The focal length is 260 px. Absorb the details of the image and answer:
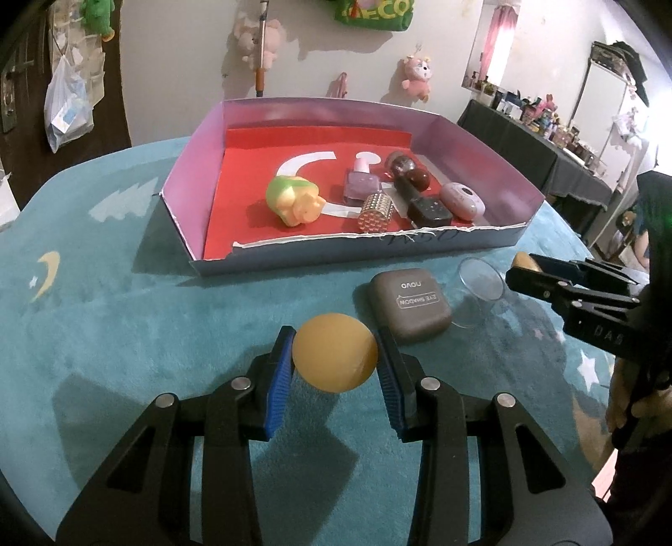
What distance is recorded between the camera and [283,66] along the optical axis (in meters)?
0.875

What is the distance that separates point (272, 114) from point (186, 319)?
262 mm

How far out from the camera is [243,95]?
93.9 cm

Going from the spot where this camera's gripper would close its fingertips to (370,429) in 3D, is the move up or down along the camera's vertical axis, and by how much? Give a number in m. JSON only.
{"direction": "down", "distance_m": 0.049}

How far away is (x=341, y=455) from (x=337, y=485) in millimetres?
17

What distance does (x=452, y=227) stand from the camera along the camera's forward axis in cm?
16.8

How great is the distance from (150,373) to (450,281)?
8.58 inches

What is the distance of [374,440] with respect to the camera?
111 millimetres

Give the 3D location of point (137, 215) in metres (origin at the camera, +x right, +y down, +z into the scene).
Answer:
(-0.191, -0.051, 0.195)

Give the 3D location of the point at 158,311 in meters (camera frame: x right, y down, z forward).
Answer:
(-0.115, 0.028, 0.140)

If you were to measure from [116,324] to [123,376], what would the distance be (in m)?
0.039

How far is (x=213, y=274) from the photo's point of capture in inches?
6.36

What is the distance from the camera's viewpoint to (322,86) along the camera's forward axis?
994 millimetres

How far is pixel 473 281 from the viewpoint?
5.90 inches

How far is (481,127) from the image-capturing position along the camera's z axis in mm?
1100

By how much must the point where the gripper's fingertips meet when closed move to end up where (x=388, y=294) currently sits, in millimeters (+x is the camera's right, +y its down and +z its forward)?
(33, -19, 22)

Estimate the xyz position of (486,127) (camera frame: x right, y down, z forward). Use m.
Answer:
(0.823, -0.761, 1.070)

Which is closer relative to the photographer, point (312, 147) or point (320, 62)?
point (312, 147)

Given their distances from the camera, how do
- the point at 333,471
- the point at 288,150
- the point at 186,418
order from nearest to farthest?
the point at 186,418 → the point at 333,471 → the point at 288,150

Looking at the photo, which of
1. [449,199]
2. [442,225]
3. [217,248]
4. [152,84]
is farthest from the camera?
[152,84]

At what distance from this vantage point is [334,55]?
87.9cm

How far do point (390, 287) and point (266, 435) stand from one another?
0.114 meters

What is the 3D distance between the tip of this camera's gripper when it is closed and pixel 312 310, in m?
0.032

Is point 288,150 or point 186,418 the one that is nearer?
point 186,418

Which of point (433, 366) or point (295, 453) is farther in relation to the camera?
point (433, 366)

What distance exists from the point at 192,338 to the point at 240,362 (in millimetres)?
34

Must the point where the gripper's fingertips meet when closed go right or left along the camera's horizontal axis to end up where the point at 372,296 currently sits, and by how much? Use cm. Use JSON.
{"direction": "right", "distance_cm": 2.4}
